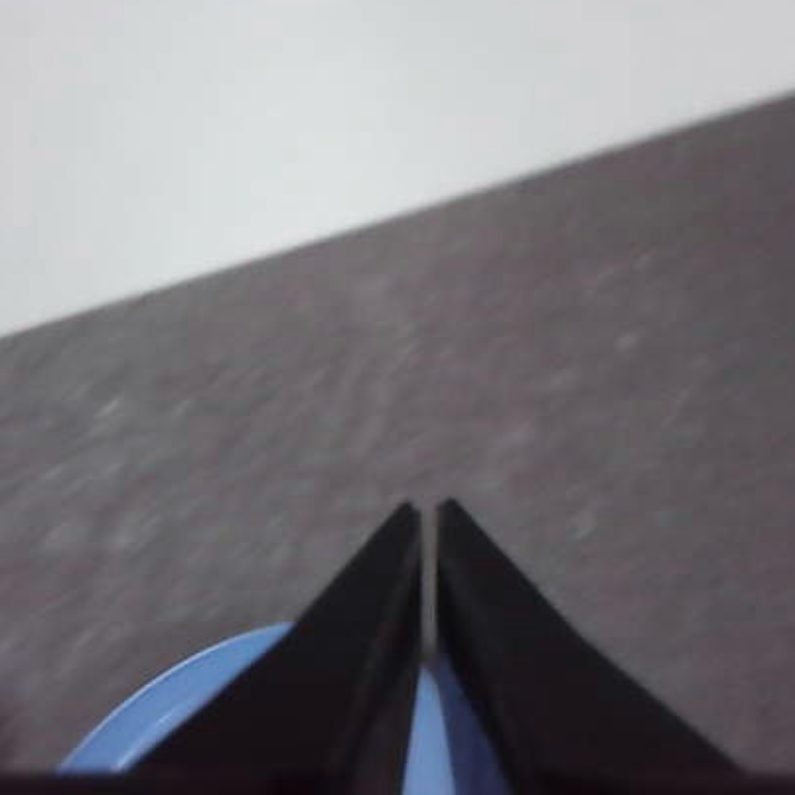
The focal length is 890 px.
Q: how far are the fingertips from the blue plate at column 178, row 691? 32.1 centimeters
